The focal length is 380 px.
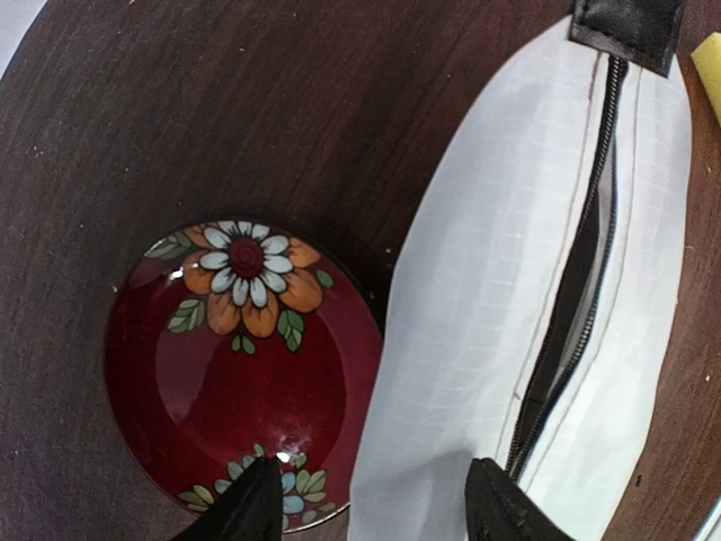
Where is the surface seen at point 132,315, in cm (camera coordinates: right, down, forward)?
(-12.5, 1.7, 17.1)

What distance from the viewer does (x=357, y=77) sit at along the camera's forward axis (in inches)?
7.11

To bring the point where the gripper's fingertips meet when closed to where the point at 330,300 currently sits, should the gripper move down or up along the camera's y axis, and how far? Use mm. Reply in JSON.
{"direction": "up", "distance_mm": 45}

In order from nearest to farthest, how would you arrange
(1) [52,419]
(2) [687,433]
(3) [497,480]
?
(3) [497,480] < (2) [687,433] < (1) [52,419]

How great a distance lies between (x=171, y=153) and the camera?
0.19m

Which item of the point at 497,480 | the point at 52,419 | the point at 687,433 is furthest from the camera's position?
the point at 52,419

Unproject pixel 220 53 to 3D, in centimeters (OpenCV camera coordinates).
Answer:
(-9.1, -13.7, 18.9)

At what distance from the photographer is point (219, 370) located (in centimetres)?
17.5

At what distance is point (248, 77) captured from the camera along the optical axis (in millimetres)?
186

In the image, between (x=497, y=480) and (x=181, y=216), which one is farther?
(x=181, y=216)

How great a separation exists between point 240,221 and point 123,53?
18.2cm

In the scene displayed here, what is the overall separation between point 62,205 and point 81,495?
0.21 meters

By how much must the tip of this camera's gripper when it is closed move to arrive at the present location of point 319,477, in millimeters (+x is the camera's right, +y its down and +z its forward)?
(-26, 41, 73)

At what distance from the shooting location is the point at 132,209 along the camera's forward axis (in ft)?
0.62

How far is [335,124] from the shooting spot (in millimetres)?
181

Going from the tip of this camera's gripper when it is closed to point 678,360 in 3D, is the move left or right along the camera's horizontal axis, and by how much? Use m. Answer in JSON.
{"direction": "right", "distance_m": 0.170}

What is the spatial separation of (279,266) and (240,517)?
0.12m

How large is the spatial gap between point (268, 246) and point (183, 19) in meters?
0.18

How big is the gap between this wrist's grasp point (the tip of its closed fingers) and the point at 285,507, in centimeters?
10.3

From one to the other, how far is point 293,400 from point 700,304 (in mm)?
228

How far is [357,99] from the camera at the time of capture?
0.18m

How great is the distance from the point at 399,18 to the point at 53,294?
280mm

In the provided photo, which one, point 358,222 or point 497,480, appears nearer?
point 497,480

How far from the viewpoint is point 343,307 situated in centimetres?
16.3

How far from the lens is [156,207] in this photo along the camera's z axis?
18.9 centimetres

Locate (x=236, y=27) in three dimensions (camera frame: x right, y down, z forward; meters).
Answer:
(-0.083, -0.157, 0.188)

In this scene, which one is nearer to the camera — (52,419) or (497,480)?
(497,480)
